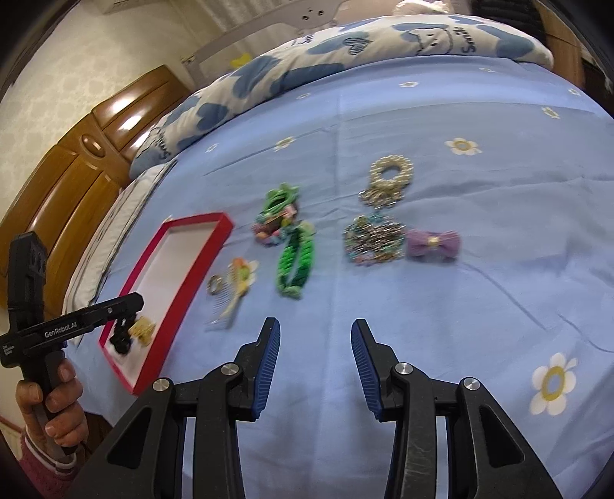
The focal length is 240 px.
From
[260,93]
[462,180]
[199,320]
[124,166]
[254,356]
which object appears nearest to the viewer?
[254,356]

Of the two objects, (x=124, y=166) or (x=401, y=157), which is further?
(x=124, y=166)

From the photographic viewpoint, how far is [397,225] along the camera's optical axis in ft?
0.73

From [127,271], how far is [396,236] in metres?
0.57

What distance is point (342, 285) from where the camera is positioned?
0.21 meters

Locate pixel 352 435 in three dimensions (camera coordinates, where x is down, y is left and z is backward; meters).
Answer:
(0.119, -0.027, -0.131)

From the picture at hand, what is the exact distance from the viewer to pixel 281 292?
9.17 inches

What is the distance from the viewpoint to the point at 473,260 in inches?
6.69

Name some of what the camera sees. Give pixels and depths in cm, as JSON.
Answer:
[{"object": "light-blue cotton bedsheet", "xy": [479, 307], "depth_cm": 14.7}, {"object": "green braid", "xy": [296, 261], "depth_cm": 24.5}]

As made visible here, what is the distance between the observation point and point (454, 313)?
6.09 inches

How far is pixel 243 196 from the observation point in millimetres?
376

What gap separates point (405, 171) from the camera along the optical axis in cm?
24.8

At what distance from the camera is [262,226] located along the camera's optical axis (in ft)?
0.94

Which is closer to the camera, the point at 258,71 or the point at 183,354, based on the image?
the point at 183,354

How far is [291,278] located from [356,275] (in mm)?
65

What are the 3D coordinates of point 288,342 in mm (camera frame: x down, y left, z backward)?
(69, 21, -198)

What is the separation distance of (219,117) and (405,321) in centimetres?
93.0

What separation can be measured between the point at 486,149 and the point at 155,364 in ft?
1.68
